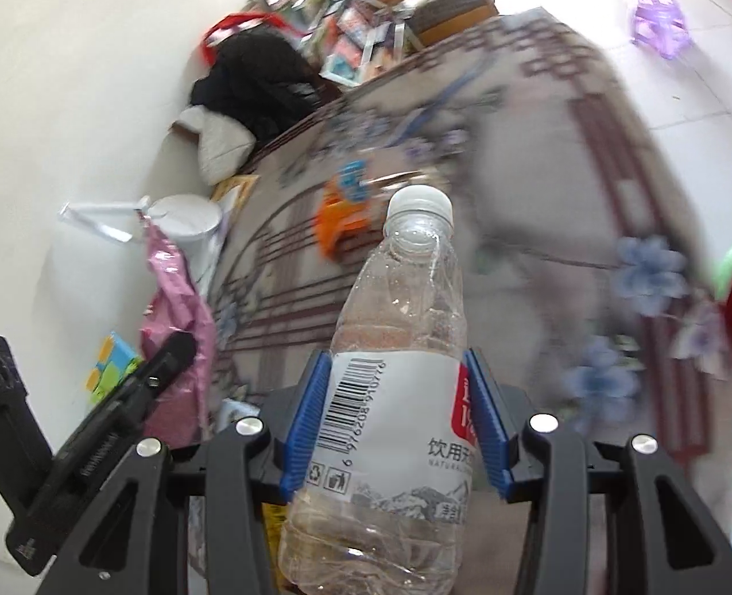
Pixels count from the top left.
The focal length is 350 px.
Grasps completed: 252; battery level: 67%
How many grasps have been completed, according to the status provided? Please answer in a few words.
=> 252 grasps
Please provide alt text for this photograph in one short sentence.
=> A robotic gripper holds a clear plastic bottle above a floral-patterned cloth.
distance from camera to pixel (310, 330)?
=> Approximately 41.1 cm
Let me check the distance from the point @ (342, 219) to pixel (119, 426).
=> Approximately 32.8 cm
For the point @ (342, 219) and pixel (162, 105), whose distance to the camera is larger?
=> Pixel (162, 105)
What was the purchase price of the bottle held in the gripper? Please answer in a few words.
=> The photo cannot show that.
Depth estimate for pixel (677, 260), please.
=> Approximately 18.4 cm
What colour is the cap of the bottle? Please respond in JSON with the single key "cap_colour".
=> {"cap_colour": "white"}
